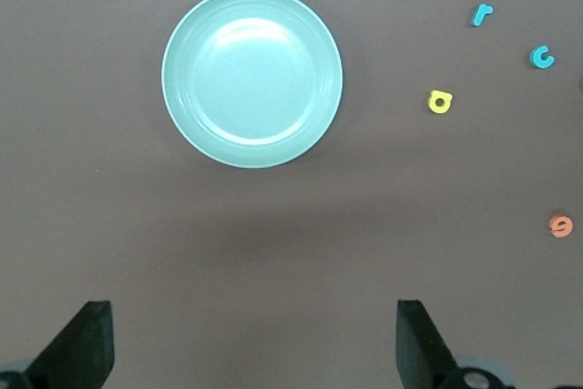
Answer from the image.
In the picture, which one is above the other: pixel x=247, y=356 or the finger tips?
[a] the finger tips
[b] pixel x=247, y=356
a
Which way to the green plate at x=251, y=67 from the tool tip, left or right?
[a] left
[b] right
a
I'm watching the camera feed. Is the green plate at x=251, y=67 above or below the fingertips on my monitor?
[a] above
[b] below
a
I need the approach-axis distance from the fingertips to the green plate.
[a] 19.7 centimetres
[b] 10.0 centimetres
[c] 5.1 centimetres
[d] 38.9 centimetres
d
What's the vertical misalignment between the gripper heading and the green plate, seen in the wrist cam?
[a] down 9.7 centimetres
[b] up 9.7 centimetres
b
